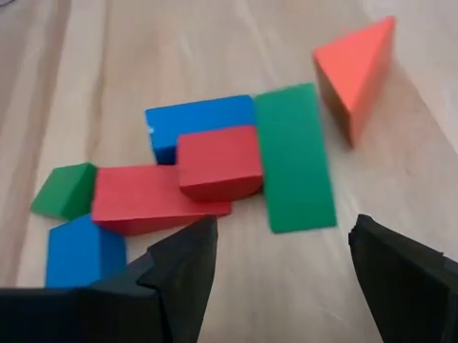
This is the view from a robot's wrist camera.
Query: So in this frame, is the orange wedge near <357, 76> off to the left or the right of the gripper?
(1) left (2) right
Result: (2)
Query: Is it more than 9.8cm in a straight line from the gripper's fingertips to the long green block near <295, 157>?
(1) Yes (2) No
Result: (2)
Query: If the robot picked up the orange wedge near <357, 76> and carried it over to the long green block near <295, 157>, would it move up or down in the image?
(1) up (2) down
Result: (2)
